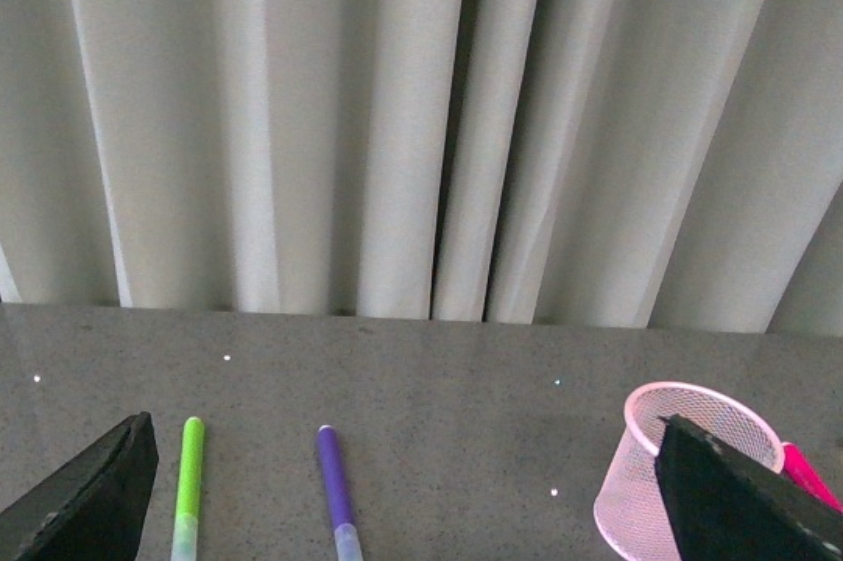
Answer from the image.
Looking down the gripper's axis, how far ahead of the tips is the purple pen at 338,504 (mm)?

around 228 mm

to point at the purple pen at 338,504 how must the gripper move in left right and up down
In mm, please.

left by 12 mm, down by 263 mm

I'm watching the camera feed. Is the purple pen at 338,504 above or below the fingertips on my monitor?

below

